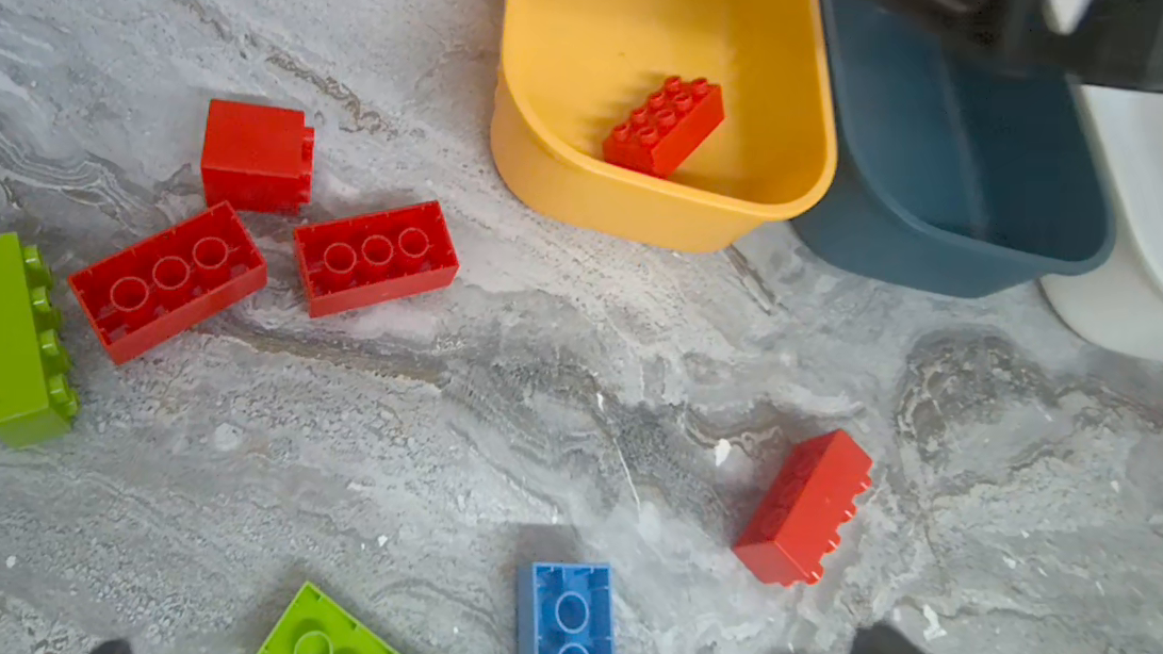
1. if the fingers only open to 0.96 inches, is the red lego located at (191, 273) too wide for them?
yes
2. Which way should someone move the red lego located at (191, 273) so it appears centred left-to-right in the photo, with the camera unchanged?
right
